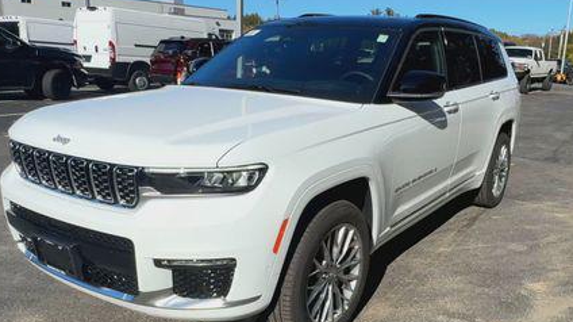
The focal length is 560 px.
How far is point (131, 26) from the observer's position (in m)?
17.6

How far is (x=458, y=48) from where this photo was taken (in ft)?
15.2

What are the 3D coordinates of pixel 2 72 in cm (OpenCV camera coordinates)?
(-658, -205, 1280)

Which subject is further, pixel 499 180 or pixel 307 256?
pixel 499 180

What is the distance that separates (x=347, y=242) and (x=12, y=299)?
6.97ft

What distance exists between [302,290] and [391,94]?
52.8 inches

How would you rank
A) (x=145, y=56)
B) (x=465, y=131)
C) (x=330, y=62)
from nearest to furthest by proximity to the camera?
1. (x=330, y=62)
2. (x=465, y=131)
3. (x=145, y=56)

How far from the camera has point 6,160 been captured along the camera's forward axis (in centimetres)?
716

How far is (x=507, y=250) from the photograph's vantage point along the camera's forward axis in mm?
4580

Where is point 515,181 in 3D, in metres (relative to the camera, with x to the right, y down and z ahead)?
(2.83, 0.26, 7.05)

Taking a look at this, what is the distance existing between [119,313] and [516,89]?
4.57 metres

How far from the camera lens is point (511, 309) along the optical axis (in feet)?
11.6

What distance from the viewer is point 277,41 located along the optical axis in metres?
4.18

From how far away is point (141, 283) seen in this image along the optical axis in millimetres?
2437

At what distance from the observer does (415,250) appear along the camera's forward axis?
177 inches

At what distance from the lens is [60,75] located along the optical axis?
13.9 m

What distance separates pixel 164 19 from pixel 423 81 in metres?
16.8

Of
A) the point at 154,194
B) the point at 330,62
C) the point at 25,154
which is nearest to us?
the point at 154,194

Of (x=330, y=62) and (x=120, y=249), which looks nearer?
(x=120, y=249)

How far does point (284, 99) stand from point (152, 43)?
1591cm

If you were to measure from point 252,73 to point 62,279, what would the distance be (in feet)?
6.18

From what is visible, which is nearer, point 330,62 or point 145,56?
point 330,62

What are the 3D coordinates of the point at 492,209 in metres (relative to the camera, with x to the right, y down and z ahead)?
(2.09, 0.49, 5.78)
